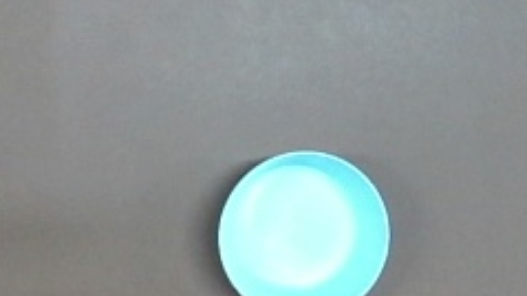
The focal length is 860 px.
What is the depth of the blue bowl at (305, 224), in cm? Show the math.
Physical size ≈ 12.1 cm
Edge pixels: (219, 237), (389, 237)
Size in the image = 389 - 219 = 170 px
Distance = focal length · physical size / size in the image = 860 · 12.1 / 170 = 61.2 cm
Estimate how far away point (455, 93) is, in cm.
63.2
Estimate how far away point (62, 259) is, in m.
0.644
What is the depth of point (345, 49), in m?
0.628
